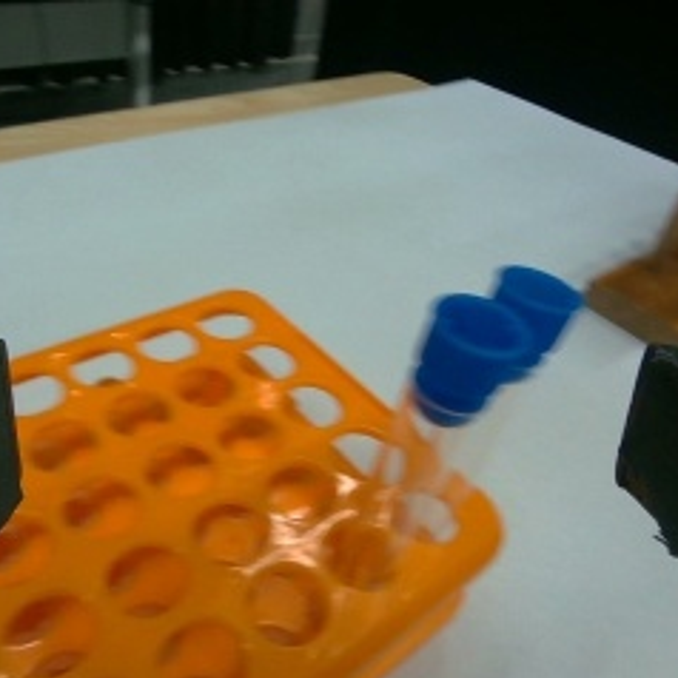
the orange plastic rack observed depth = 14.1 centimeters
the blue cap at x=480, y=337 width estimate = 1.5 centimeters
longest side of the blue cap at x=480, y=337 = 2.3 centimeters
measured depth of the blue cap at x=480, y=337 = 10.5 centimeters
